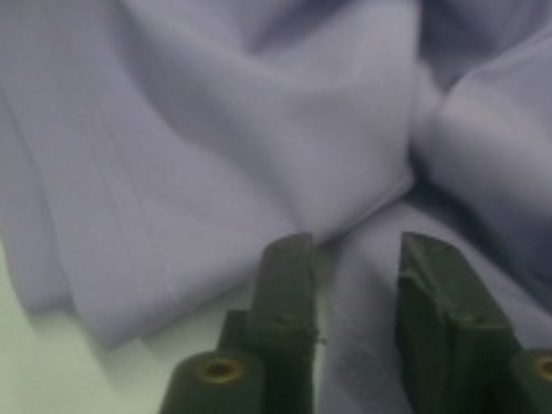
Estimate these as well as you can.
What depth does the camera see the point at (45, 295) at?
Somewhere near 14.3 cm.
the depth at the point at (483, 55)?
Somewhere near 13.4 cm.
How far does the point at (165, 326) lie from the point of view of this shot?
About 12.3 cm from the camera.
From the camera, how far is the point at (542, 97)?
12.2 cm, roughly.
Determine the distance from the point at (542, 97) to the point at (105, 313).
Close to 10.4 cm.
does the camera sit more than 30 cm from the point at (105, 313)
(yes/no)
No
